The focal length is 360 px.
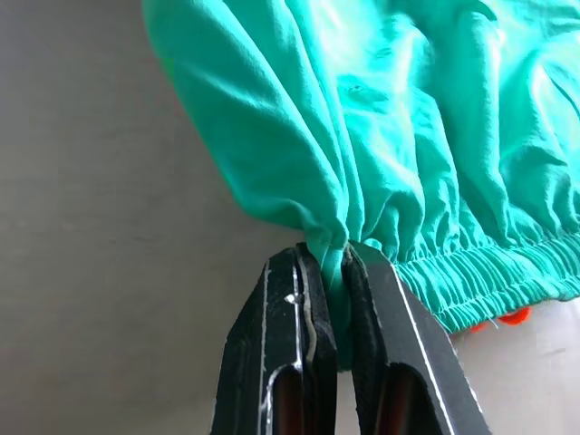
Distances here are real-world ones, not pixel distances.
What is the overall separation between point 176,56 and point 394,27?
4.08 inches

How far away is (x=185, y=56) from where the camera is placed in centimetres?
8.1

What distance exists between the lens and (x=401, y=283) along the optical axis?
7.3cm

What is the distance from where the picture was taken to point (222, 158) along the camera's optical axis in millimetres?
91

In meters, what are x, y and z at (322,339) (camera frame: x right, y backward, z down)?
(0.006, -0.064, 0.022)

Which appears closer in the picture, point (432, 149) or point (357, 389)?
point (357, 389)

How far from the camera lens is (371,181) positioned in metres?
0.105

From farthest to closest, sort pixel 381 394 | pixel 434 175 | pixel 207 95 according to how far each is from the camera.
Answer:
pixel 434 175 > pixel 207 95 > pixel 381 394

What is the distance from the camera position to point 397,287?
72 millimetres

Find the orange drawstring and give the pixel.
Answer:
(513, 315)

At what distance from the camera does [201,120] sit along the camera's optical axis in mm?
87

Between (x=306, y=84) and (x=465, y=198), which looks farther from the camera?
(x=465, y=198)

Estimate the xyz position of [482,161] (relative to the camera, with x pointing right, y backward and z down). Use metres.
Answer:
(0.073, -0.133, -0.021)

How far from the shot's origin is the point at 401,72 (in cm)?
13.1

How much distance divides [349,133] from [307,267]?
1.98 inches

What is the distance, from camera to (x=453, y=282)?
0.111 m

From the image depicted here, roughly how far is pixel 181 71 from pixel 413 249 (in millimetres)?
83

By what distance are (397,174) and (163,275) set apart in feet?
0.324
